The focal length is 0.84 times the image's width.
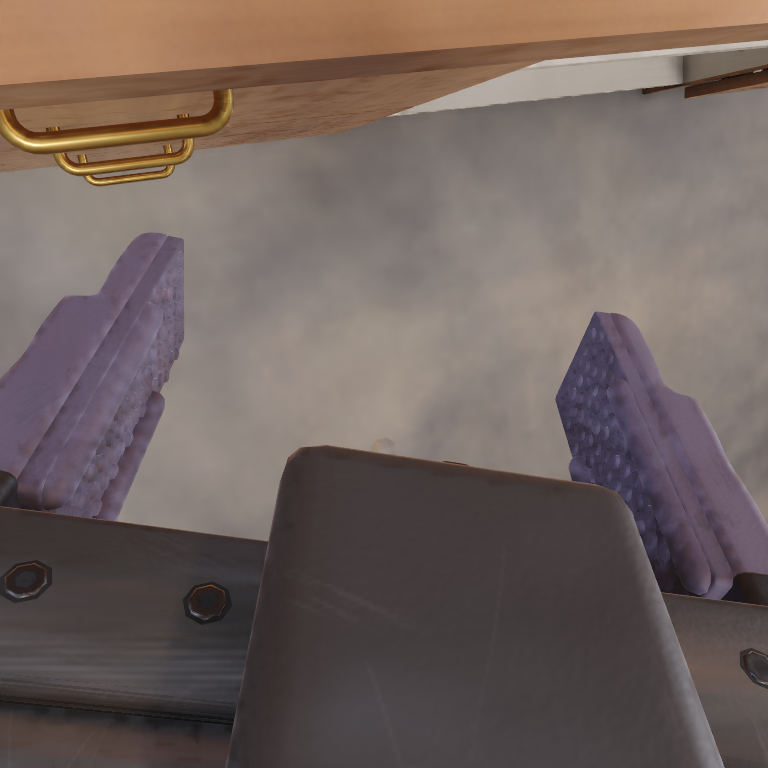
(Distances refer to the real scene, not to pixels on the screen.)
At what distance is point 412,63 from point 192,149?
32.9cm

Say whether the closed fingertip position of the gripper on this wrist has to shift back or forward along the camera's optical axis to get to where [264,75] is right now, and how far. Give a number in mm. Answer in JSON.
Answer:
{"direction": "forward", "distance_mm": 37}

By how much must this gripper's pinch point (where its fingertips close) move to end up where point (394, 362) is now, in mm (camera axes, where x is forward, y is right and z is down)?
(1001, 18, -24)

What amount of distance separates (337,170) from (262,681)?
1065 millimetres

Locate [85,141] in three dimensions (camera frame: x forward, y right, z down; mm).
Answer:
(276, -126, -102)

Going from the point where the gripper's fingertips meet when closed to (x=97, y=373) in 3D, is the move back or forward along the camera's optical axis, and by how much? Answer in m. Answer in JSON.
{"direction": "back", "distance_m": 0.053}

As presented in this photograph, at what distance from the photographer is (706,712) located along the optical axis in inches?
2.65

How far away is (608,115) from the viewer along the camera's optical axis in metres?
1.184

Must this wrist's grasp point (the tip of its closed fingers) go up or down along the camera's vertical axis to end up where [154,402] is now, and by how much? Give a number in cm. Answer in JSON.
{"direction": "down", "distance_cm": 1.8}

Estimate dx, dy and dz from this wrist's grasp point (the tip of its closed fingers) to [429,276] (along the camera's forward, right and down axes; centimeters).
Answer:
(98.3, 7.9, -17.3)

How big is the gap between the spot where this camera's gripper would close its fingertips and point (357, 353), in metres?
0.974

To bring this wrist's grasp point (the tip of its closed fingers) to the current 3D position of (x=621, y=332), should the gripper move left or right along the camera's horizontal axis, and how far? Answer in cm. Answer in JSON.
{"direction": "right", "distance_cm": 5.3}

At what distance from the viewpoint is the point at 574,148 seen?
1177 millimetres

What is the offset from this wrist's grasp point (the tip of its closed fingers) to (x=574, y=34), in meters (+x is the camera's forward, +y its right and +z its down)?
(0.048, 0.060, -0.095)

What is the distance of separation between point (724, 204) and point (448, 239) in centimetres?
61.9

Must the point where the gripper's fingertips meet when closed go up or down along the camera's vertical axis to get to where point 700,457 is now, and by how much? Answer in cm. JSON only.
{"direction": "down", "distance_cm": 2.7}

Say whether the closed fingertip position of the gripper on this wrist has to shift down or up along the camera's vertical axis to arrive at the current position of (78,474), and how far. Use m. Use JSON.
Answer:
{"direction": "down", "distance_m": 0.027}

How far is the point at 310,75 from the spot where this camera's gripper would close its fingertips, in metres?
0.099

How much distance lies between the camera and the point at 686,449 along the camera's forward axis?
0.117m

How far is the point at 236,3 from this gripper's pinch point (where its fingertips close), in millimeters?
94
